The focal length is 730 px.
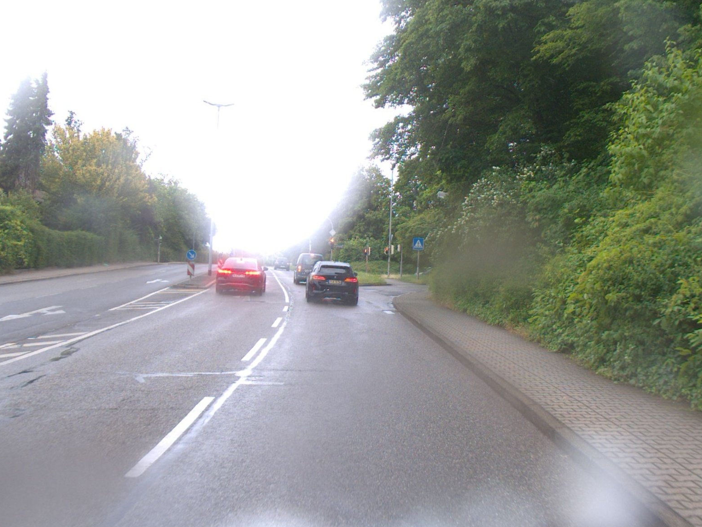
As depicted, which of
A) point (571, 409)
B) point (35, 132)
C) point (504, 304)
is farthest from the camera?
point (35, 132)

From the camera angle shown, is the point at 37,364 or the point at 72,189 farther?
the point at 72,189

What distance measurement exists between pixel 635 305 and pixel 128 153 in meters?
59.0

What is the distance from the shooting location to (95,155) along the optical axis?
62058 millimetres

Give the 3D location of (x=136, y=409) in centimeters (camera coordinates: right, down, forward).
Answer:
(-215, 139, 747)

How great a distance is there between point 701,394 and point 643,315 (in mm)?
1710

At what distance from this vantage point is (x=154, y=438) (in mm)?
6457

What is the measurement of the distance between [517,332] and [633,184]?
453cm

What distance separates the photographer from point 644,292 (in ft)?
28.2

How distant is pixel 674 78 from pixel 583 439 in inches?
315

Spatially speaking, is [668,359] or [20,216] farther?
[20,216]

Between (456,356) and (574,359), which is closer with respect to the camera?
(574,359)

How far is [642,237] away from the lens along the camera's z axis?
9.37 meters

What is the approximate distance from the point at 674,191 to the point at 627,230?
0.95m

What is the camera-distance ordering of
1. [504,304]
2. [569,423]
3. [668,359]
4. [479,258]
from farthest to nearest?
[479,258] → [504,304] → [668,359] → [569,423]

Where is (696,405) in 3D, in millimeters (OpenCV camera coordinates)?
(3513, 1375, 7252)

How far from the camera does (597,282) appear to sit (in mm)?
9987

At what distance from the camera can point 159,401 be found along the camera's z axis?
26.4ft

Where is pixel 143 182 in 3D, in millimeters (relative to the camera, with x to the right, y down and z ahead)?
(-18362, -6892, 65879)

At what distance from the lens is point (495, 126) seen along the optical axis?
89.6 feet

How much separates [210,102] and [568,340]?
3856cm

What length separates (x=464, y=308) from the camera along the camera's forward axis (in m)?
21.9

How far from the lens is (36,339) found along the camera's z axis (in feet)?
44.5
